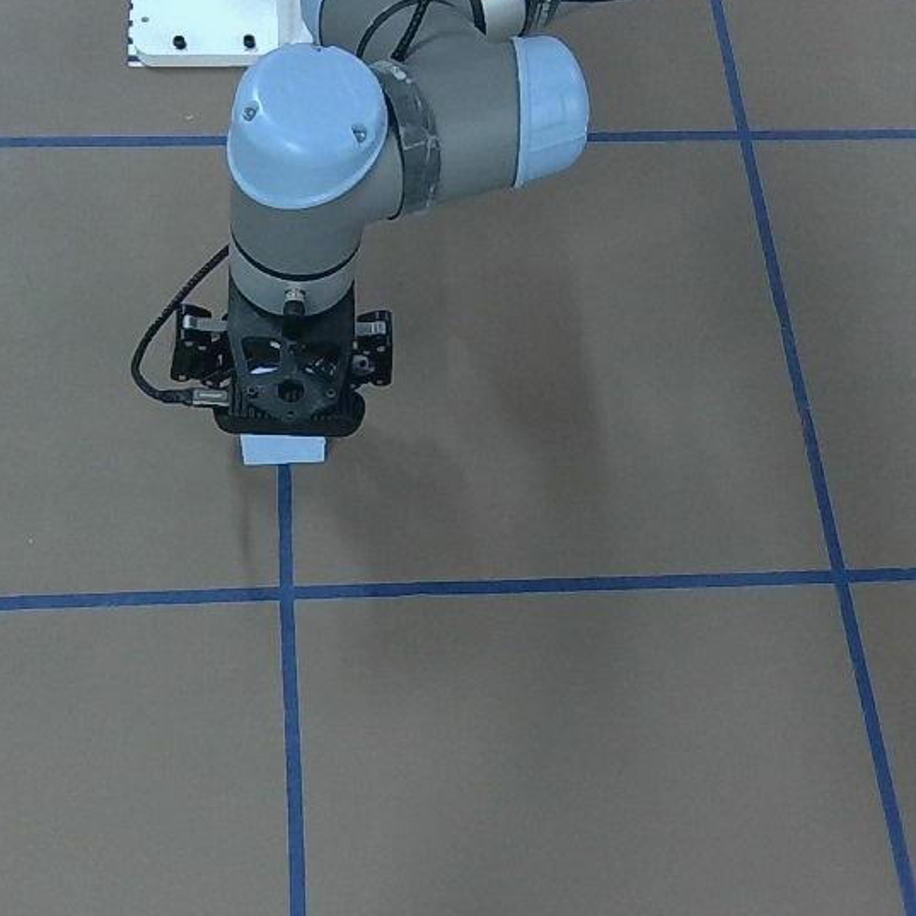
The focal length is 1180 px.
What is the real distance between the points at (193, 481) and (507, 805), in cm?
31.8
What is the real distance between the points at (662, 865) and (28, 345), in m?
0.592
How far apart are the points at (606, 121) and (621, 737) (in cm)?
52.9
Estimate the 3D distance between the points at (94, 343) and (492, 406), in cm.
31.0
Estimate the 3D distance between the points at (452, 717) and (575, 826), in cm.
10.6
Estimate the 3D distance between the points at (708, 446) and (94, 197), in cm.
52.9
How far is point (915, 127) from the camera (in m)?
1.035
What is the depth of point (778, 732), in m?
0.810
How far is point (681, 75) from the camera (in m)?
1.052
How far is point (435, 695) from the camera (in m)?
0.809
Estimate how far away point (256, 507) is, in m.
0.857
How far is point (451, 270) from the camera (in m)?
0.953
